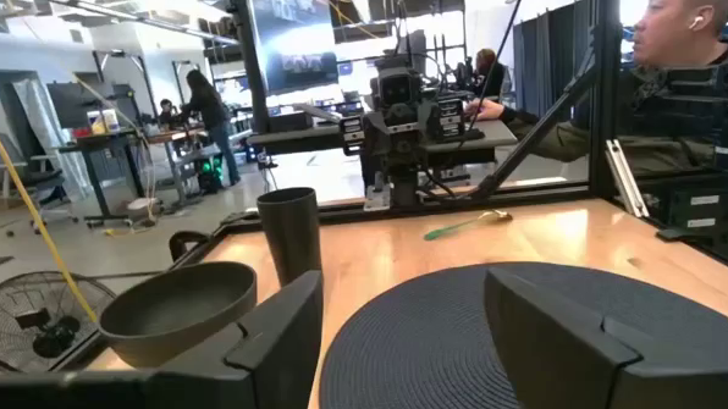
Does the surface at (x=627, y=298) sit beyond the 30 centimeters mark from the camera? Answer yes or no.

yes

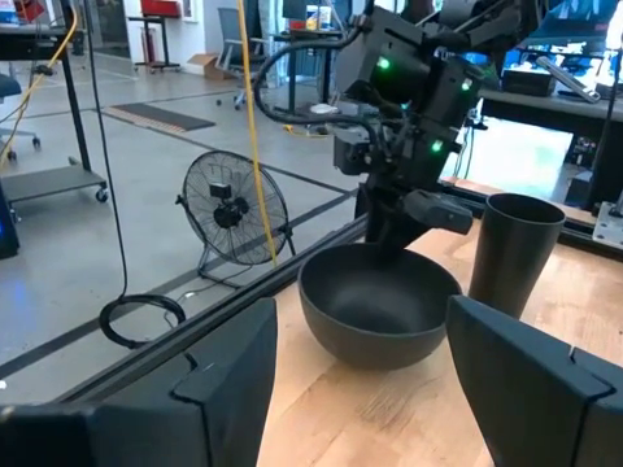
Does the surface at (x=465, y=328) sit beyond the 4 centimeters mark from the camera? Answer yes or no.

yes

